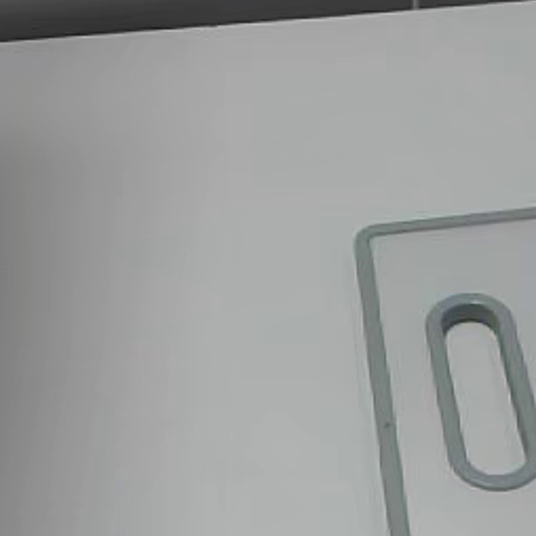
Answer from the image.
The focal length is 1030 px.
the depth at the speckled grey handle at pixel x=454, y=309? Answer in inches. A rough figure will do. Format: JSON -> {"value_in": 19}
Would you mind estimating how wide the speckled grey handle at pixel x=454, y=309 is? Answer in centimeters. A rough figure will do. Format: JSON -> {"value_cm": 4}
